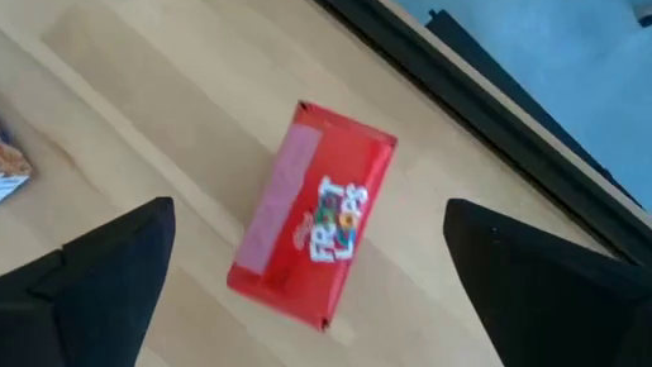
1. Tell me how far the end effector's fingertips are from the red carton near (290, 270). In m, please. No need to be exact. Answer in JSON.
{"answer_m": 0.04}
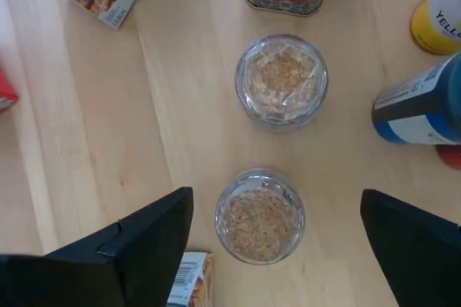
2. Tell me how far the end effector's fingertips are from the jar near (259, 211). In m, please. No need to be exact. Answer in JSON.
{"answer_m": 0.01}
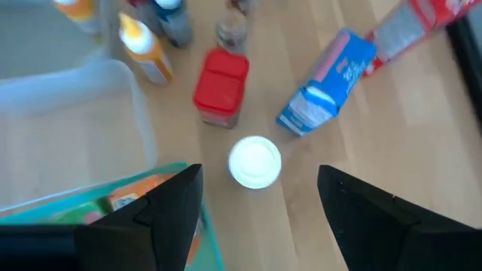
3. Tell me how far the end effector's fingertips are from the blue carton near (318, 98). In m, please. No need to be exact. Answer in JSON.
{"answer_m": 0.12}
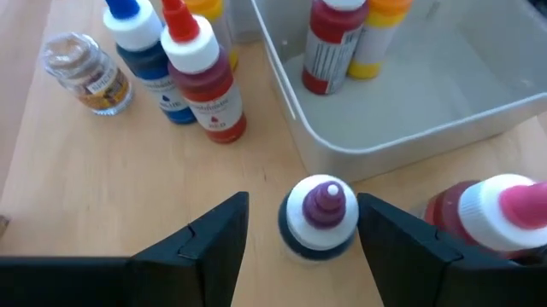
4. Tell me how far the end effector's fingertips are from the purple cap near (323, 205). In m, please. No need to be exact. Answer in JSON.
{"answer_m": 0.02}
